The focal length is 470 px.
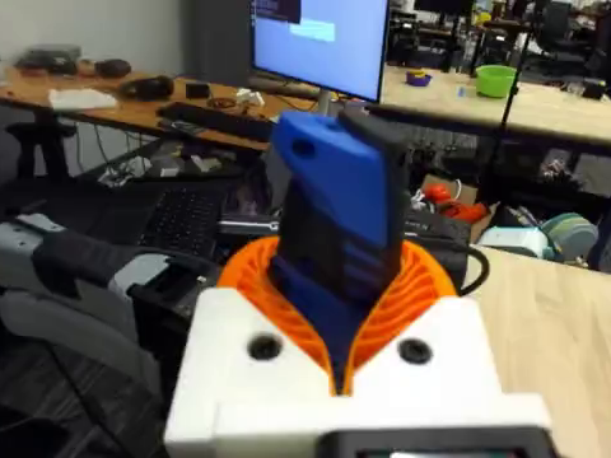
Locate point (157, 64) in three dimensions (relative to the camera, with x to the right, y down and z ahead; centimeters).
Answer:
(-102.9, -114.9, 326.4)

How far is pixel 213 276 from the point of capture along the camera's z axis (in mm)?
412

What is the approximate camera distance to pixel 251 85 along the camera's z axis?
2249mm

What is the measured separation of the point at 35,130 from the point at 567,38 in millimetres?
6922

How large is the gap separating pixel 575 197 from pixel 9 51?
2.72 metres

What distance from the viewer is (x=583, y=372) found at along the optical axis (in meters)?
0.63

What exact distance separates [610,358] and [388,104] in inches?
69.34

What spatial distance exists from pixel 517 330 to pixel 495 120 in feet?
5.54

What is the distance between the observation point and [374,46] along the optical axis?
4.590 ft

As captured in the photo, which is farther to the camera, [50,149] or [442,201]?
[50,149]

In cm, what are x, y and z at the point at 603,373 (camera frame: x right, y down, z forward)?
(41.3, 20.1, 63.1)

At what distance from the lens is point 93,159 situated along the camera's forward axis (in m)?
2.98

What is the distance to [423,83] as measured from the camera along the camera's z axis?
2.66 metres

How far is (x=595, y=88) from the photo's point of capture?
263.0cm

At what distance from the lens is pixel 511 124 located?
2103 mm

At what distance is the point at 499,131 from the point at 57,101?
1.77m

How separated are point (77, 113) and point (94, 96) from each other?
0.559ft

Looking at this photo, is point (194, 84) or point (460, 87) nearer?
point (194, 84)

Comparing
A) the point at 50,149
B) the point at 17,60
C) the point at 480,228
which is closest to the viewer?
the point at 480,228

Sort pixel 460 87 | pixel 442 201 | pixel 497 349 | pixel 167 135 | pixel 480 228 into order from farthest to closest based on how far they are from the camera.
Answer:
1. pixel 460 87
2. pixel 167 135
3. pixel 442 201
4. pixel 480 228
5. pixel 497 349

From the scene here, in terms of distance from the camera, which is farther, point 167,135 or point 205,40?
point 205,40

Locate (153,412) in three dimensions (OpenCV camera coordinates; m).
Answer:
(-0.494, 0.600, 1.545)

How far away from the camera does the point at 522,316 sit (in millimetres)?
717
